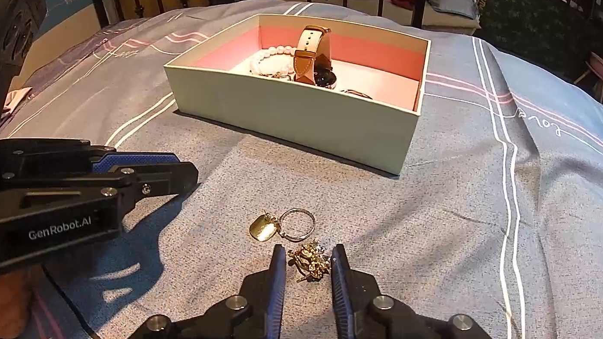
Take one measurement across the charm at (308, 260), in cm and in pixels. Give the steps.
True size ≈ 1.9 cm
Endpoints: (302, 245), (318, 281)
Size in pixels = √((318 - 302)² + (281 - 245)²) = 39 px
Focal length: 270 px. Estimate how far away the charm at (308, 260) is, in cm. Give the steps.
Distance from the camera = focal length × true size / size in pixels = 270 × 1.9 / 39 = 13.2 cm
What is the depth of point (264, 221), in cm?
14.0
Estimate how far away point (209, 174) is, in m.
0.16
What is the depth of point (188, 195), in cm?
14.9
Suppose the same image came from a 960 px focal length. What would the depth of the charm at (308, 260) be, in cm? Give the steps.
Distance from the camera = focal length × true size / size in pixels = 960 × 1.9 / 39 = 46.8 cm
